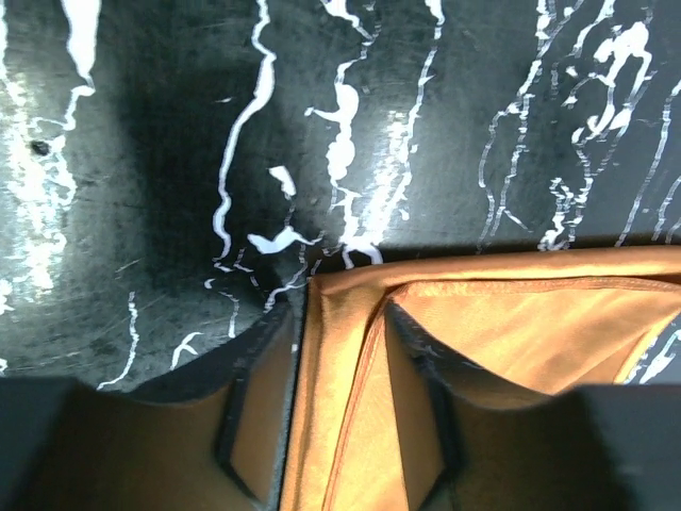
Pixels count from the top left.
Seen from the camera, the point at (621,372) lies at a depth of 27.5 centimetres.
The picture puts the point at (526,281) at a depth of 18.8 centimetres.
The distance separating the point at (22,257) and the point at (407,171) is roughly 11.7 centimetres.
